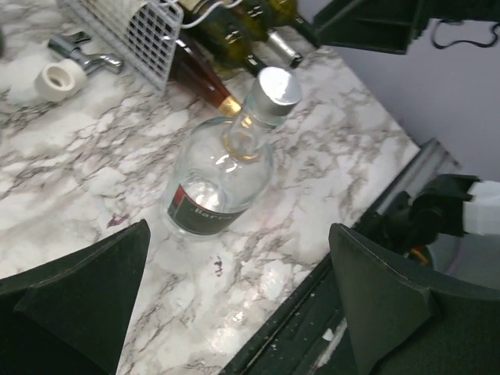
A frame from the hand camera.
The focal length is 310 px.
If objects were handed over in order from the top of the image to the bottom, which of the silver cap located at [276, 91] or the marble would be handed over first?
The silver cap.
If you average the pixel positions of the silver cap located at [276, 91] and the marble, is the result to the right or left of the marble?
Right.
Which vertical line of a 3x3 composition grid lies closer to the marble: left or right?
Left.
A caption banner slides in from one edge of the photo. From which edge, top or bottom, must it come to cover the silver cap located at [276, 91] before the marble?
Top.
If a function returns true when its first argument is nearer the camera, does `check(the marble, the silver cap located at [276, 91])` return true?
No.
